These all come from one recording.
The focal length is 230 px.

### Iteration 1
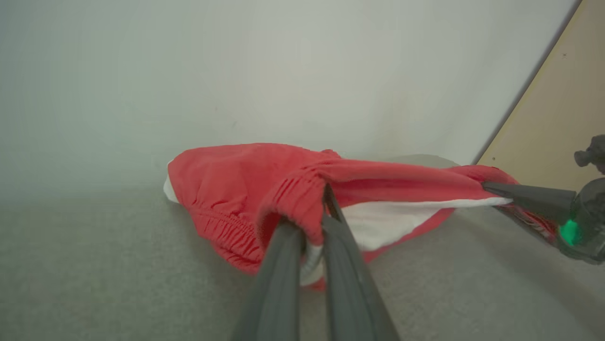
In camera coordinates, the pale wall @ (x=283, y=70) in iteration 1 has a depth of 389 millimeters.

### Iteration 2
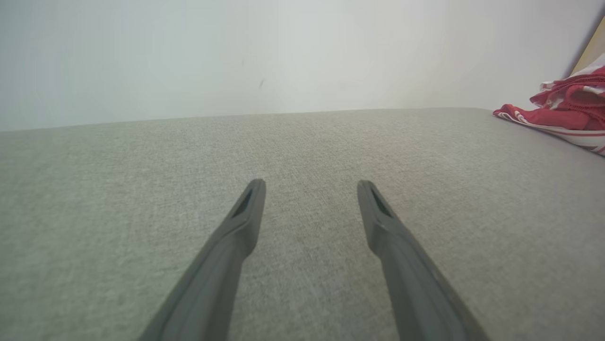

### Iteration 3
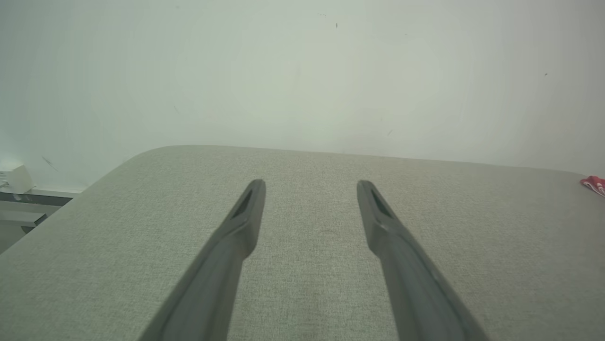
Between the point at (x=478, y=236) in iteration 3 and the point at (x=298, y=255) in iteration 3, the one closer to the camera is the point at (x=298, y=255) in iteration 3.
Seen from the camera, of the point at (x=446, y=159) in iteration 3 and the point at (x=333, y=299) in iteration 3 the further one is the point at (x=446, y=159) in iteration 3.
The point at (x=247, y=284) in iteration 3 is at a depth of 205 millimeters.
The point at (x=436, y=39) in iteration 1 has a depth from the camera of 540 millimeters.
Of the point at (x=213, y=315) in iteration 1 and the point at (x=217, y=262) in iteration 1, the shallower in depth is the point at (x=213, y=315) in iteration 1.
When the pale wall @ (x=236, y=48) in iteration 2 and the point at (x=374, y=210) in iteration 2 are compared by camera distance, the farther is the pale wall @ (x=236, y=48) in iteration 2.
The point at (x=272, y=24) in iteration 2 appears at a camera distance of 398 millimeters.
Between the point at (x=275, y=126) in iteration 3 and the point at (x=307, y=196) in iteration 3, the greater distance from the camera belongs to the point at (x=275, y=126) in iteration 3.
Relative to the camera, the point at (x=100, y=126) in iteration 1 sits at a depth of 296 millimeters.
